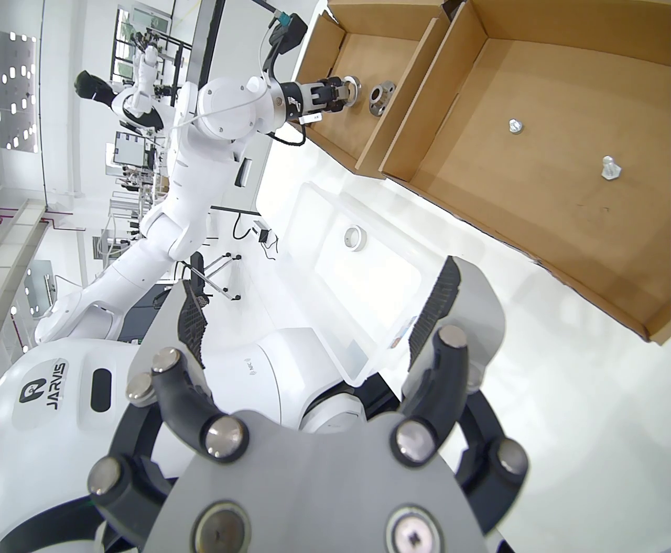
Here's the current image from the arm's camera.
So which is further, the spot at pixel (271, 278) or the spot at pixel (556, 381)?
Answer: the spot at pixel (271, 278)
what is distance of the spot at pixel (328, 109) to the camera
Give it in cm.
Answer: approximately 44.5 cm
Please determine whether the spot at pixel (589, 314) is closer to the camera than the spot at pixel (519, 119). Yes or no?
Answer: yes
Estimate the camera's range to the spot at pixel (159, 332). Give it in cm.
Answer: approximately 8.8 cm
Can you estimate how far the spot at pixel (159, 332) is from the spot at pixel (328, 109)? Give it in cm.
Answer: approximately 47.9 cm
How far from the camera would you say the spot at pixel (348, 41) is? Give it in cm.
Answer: approximately 50.2 cm
